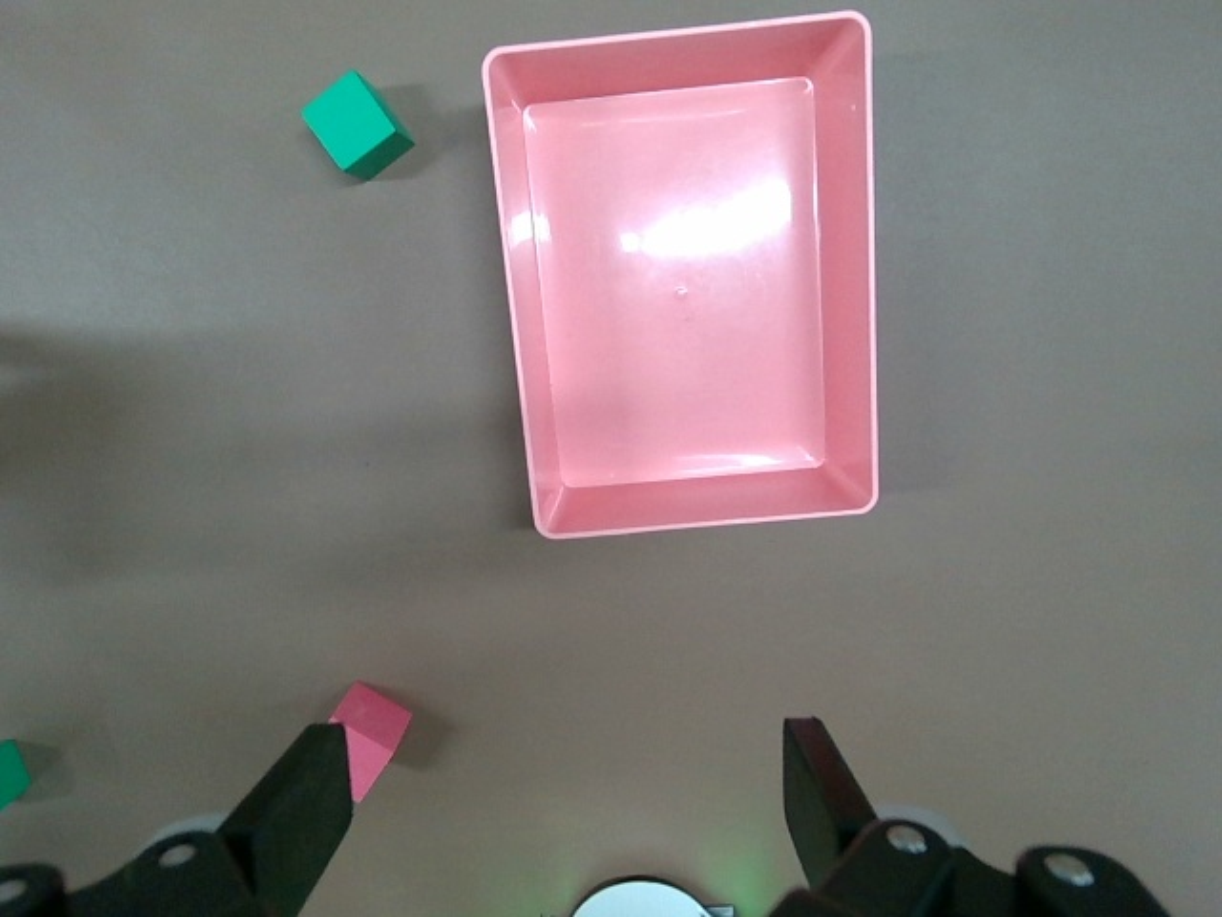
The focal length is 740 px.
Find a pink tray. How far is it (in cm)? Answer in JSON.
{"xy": [684, 172], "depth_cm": 55.4}
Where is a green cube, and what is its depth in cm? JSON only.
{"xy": [350, 119], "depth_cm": 50.7}
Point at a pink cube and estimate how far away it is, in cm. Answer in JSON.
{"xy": [375, 721], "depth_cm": 63.3}
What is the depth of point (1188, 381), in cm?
57.9
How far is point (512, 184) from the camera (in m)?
0.507
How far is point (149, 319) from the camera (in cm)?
59.0
